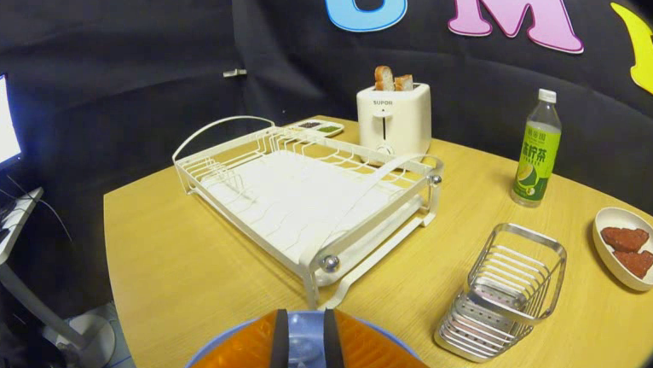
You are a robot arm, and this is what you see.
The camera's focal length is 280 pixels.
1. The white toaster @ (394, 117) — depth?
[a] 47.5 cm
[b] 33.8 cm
[a] 47.5 cm
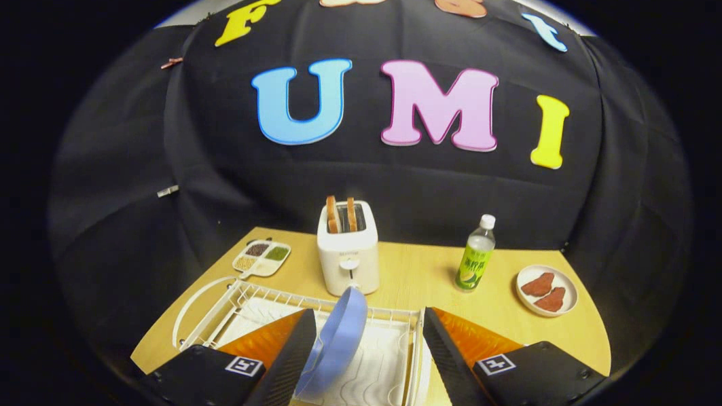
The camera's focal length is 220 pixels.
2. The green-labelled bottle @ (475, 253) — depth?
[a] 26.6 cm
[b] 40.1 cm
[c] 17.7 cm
[b] 40.1 cm
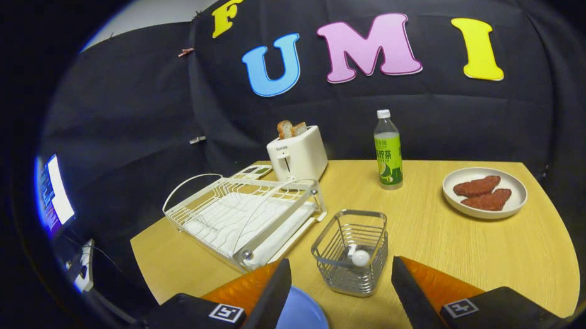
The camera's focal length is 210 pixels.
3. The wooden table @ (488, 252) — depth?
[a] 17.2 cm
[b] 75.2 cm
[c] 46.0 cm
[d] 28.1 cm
[a] 17.2 cm
